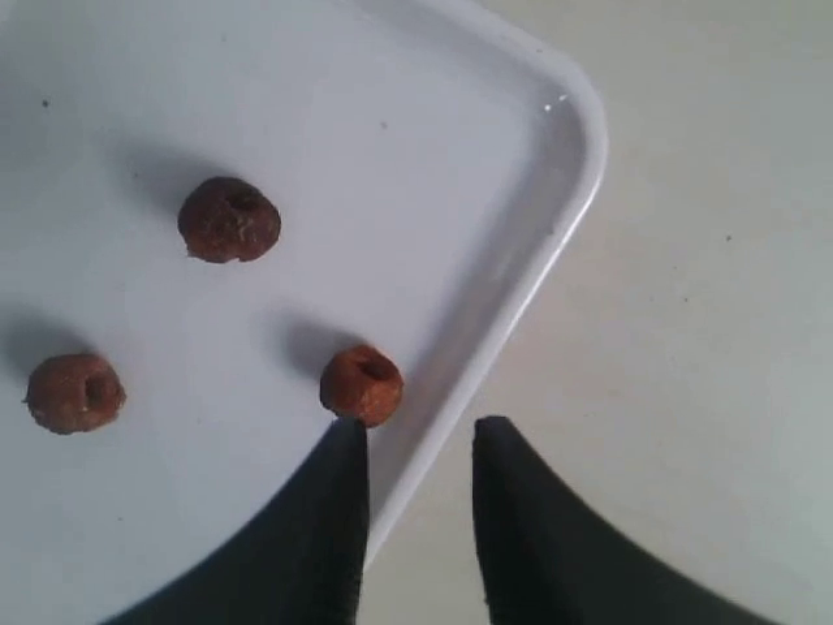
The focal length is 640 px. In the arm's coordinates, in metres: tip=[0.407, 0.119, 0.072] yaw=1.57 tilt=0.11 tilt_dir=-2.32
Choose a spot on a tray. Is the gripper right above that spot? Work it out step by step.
Tray: pixel (426, 146)
Spot straight below the gripper: (437, 314)
Offset right in the picture ≈ -0.006 m
Offset up in the picture ≈ 0.052 m
Picture right, in the arm's axes = (cos(yaw), sin(yaw)) = (cos(1.57), sin(1.57)) = (0.001, 1.000)
Picture up, in the arm's axes = (-sin(yaw), cos(yaw)) = (-1.000, 0.001)
Move = offset right × picture right + offset up × picture up = -0.006 × (0.001, 1.000) + 0.052 × (-1.000, 0.001) = (-0.052, -0.006) m
Goal = tip + move = (0.407, 0.119) + (-0.052, -0.006) = (0.355, 0.113) m
Distance to move = √((-0.052)² + (-0.006)²) = 0.052 m
Lined up (within 0.02 m)? 0.052 ≥ 0.02, so no
